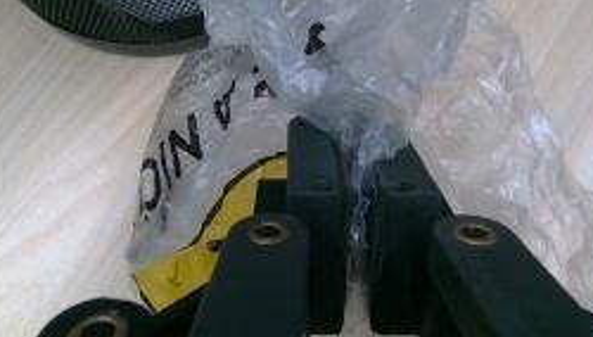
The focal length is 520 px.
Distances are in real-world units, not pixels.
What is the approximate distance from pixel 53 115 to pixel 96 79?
0.091ft

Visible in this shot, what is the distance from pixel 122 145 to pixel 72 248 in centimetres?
5.3

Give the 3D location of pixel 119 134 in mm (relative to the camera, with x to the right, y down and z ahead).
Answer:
(-89, -18, 258)

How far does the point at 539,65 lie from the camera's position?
0.26 meters

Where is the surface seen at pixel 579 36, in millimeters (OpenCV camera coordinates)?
(145, -67, 257)

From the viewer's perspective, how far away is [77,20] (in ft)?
0.82

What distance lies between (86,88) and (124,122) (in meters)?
0.03

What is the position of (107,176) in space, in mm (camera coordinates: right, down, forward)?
(-92, 4, 253)

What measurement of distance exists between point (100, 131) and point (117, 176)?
0.084 feet

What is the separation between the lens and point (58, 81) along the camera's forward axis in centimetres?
26.5

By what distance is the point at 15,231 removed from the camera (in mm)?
247

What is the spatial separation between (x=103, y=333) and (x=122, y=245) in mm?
190

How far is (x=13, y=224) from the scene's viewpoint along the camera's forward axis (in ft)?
0.81

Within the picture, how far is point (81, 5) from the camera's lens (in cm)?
24.4

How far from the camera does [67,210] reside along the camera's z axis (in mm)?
249

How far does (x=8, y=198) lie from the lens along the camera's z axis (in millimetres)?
251

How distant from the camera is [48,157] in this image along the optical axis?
255 mm

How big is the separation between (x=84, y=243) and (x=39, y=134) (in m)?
0.06
